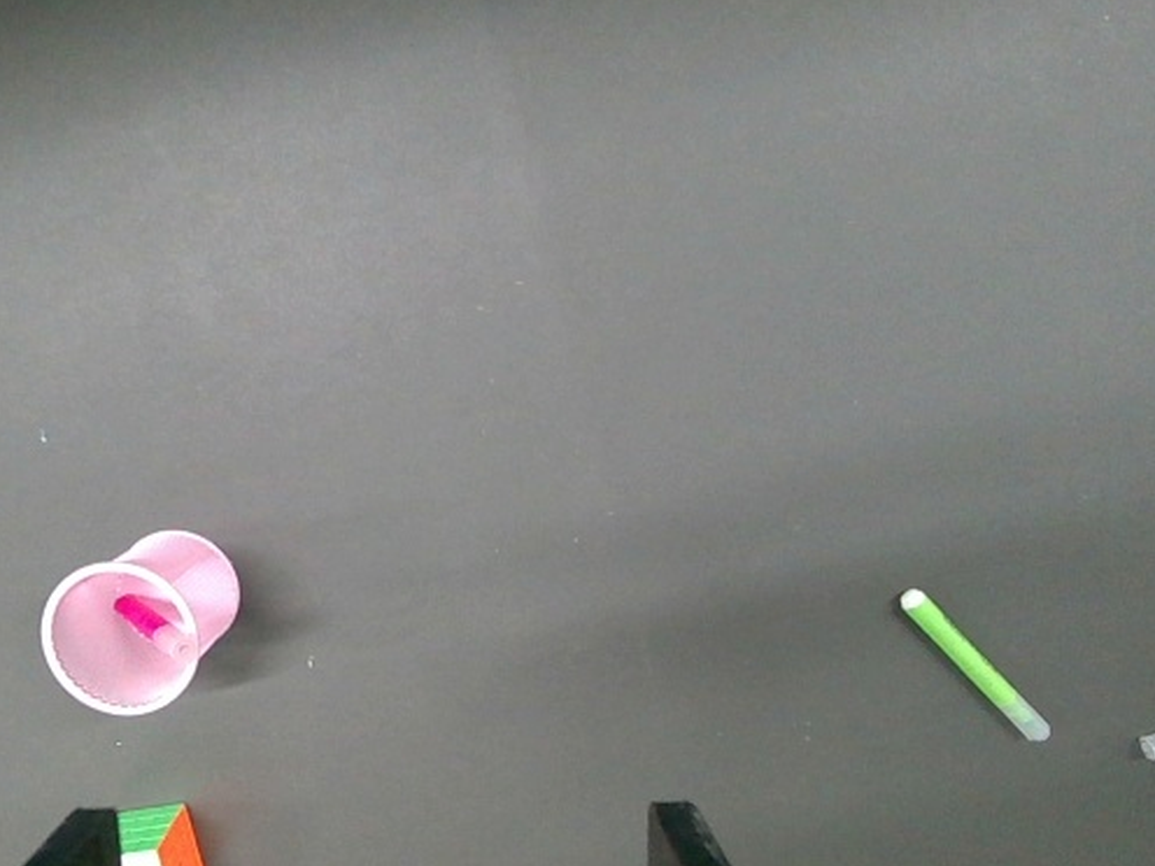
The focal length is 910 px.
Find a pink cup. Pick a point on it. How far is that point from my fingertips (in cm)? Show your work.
Where the fingertips would meet: at (388, 863), depth: about 16.4 cm
Pink cup: at (129, 627), depth: about 57.7 cm
Ahead = object depth - fingertip depth = 57.7 - 16.4 = 41.3 cm
Right of the fingertips: about -19.2 cm
Down from the fingertips: about 0.5 cm
Distance = sqrt(ahead^2 + right^2 + down^2) = sqrt(41.3^2 + (-19.2)^2 + 0.5^2) = 45.5 cm
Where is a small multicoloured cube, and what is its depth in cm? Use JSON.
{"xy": [161, 850], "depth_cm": 58.2}
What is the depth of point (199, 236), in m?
0.549
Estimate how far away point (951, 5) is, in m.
0.499
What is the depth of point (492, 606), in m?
0.586
